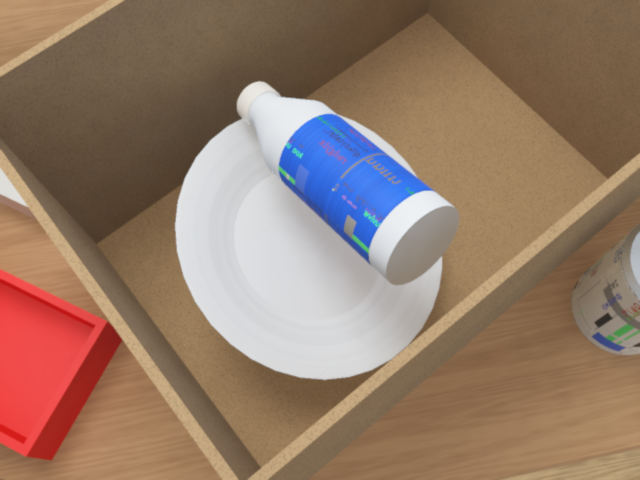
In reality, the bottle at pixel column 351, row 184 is 5.5 cm wide.
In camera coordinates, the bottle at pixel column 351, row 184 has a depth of 39.5 cm.
